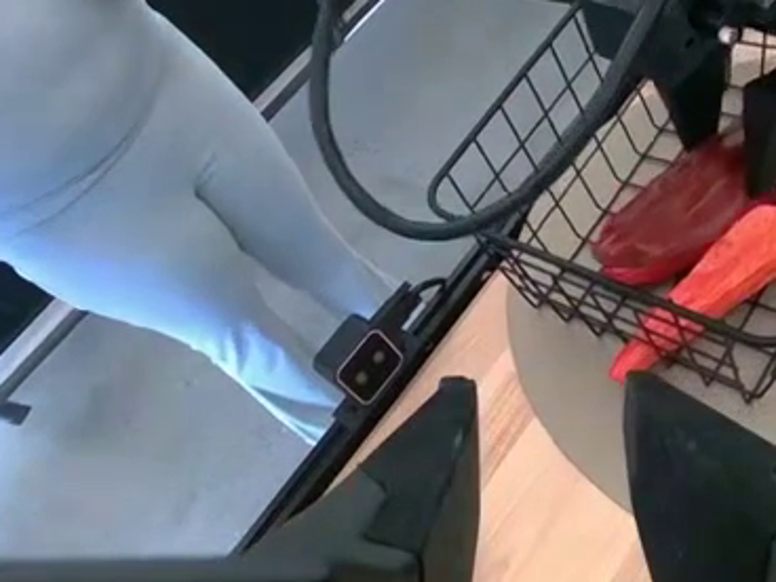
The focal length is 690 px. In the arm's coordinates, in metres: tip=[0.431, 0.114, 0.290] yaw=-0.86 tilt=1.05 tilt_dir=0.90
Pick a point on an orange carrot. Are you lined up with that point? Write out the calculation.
Orange carrot: pixel (760, 249)
Going straight down, the gripper lands: below the image
Offset right in the image ≈ 0.080 m
Offset up in the image ≈ 0.219 m
Image right, in the arm's axes = (cos(yaw), sin(yaw)) = (cos(-0.86), sin(-0.86)) = (0.652, -0.758)
Image up, in the arm's axes = (-sin(yaw), cos(yaw)) = (0.758, 0.652)
Move = offset right * image right + offset up * image up = 0.080 * (0.652, -0.758) + 0.219 * (0.758, 0.652) = (0.218, 0.082) m
Goal = tip + move = (0.431, 0.114) + (0.218, 0.082) = (0.649, 0.196) m
Distance to move = sqrt(0.218^2 + 0.082^2) = 0.233 m
Lined up (within 0.02 m)? 0.233 >= 0.02, so no
